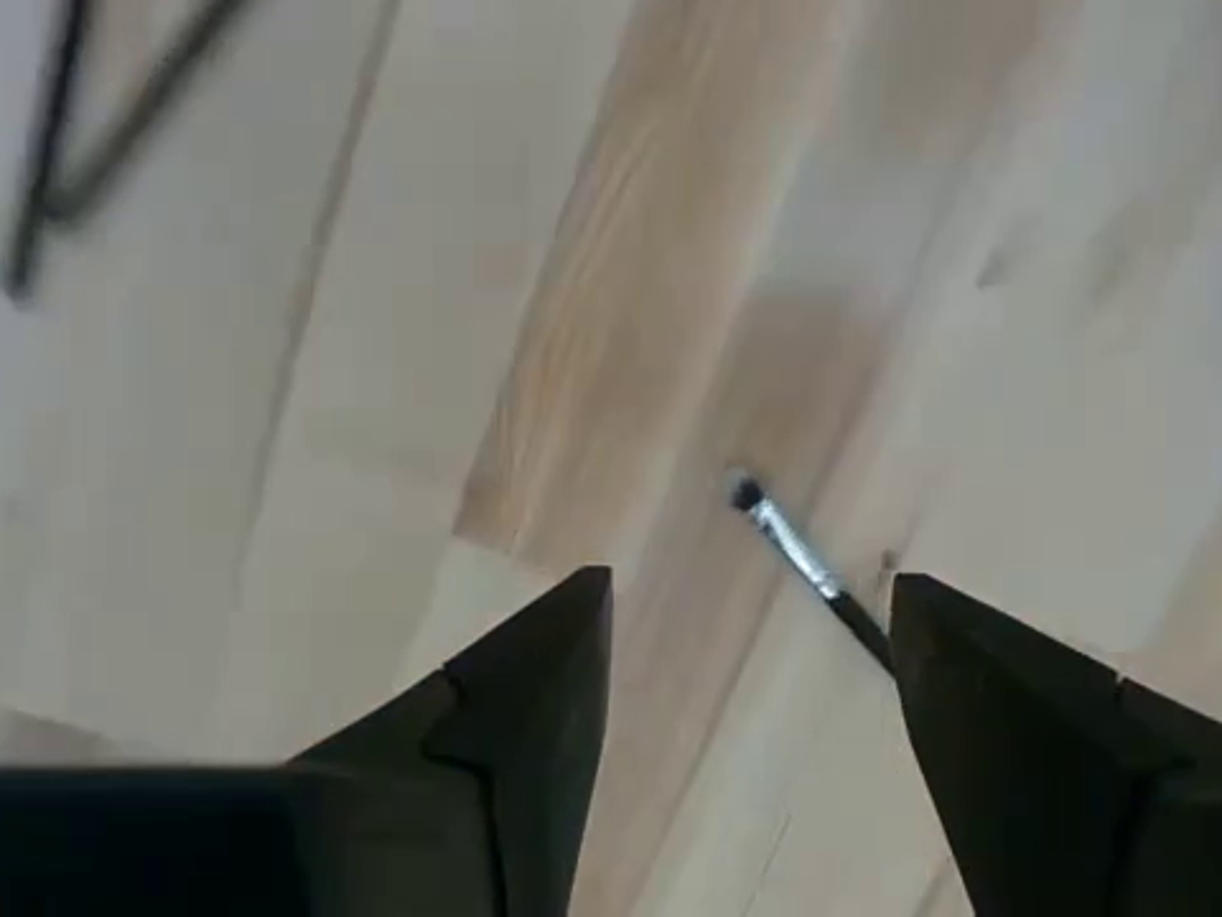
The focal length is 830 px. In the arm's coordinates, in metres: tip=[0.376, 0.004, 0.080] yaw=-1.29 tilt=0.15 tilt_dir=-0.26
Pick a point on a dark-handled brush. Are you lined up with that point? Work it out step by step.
Dark-handled brush: pixel (747, 497)
Where the gripper would land: (695, 452)
Error right in the picture ≈ 0.012 m
Error up in the picture ≈ -0.011 m
Picture right, in the arm's axes = (cos(yaw), sin(yaw)) = (cos(-1.29), sin(-1.29)) = (0.277, -0.961)
Picture up, in the arm's axes = (-sin(yaw), cos(yaw)) = (0.961, 0.277)
Move = error right × picture right + error up × picture up = 0.012 × (0.277, -0.961) + (-0.011) × (0.961, 0.277) = (-0.007, -0.015) m
New position = tip + move = (0.376, 0.004) + (-0.007, -0.015) = (0.369, -0.011) m
Length of the move = √((-0.007)² + (-0.015)²) = 0.017 m
Lined up (within 0.02 m)? 0.017 < 0.02, so yes
